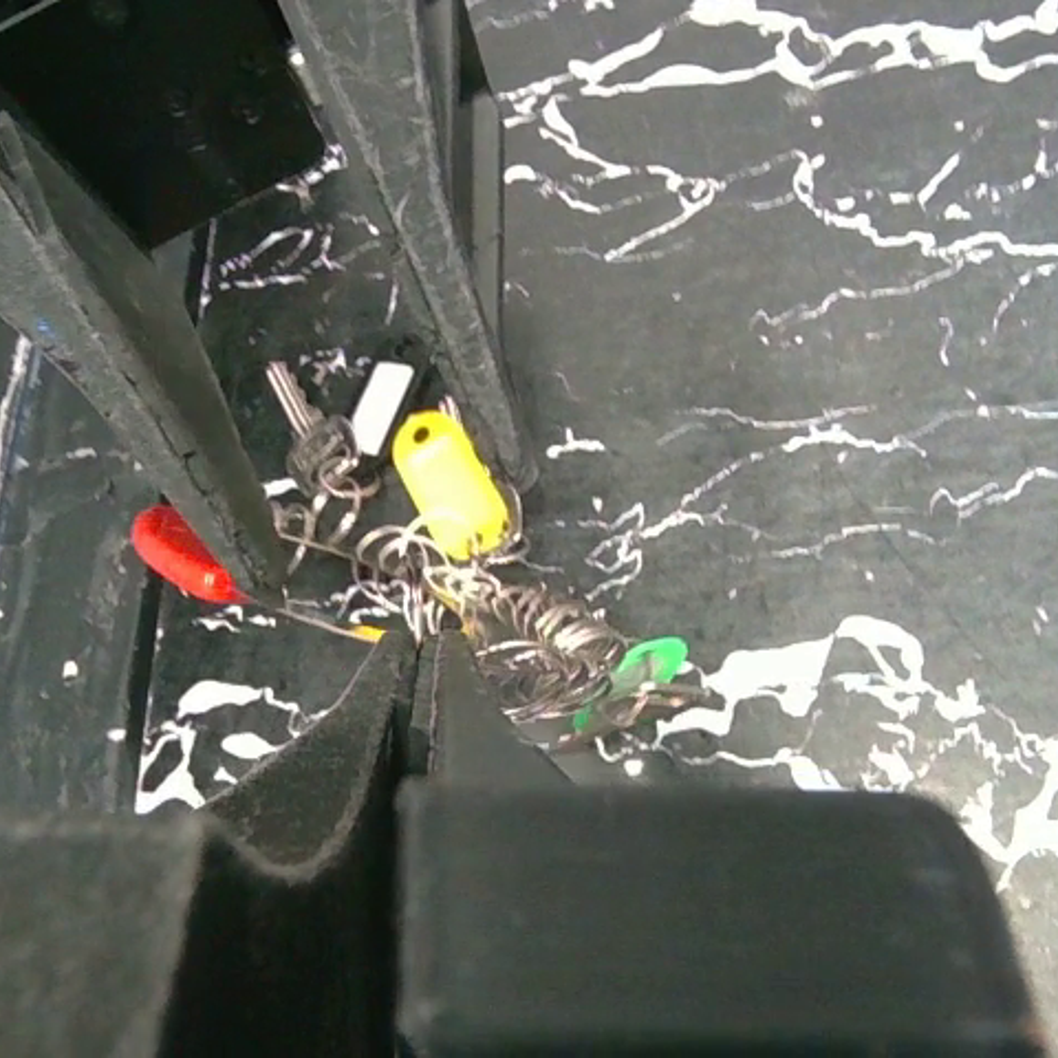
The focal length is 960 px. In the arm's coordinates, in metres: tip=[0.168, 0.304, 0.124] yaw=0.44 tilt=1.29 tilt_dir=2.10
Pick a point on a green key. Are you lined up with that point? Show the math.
Green key: pixel (638, 662)
Spot straight below the gripper: (561, 766)
Error right in the picture ≈ 0.022 m
Error up in the picture ≈ 0.025 m
Picture right, in the arm's axes = (cos(yaw), sin(yaw)) = (cos(0.44), sin(0.44)) = (0.905, 0.426)
Picture up, in the arm's axes = (-sin(yaw), cos(yaw)) = (-0.426, 0.905)
Move = error right * picture right + error up * picture up = 0.022 * (0.905, 0.426) + 0.025 * (-0.426, 0.905) = (0.009, 0.032) m
Goal = tip + move = (0.168, 0.304) + (0.009, 0.032) = (0.177, 0.336) m
Distance to move = sqrt(0.009^2 + 0.032^2) = 0.033 m
Lined up (within 0.02 m)? 0.033 >= 0.02, so no
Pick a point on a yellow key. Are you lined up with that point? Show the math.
Yellow key: pixel (450, 481)
Spot straight below the gripper: (561, 766)
Error right in the picture ≈ -0.026 m
Error up in the picture ≈ 0.081 m
Picture right, in the arm's axes = (cos(yaw), sin(yaw)) = (cos(0.44), sin(0.44)) = (0.905, 0.426)
Picture up, in the arm's axes = (-sin(yaw), cos(yaw)) = (-0.426, 0.905)
Move = error right * picture right + error up * picture up = -0.026 * (0.905, 0.426) + 0.081 * (-0.426, 0.905) = (-0.058, 0.062) m
Goal = tip + move = (0.168, 0.304) + (-0.058, 0.062) = (0.110, 0.366) m
Distance to move = sqrt((-0.058)^2 + 0.062^2) = 0.085 m
Lined up (within 0.02 m)? 0.085 >= 0.02, so no
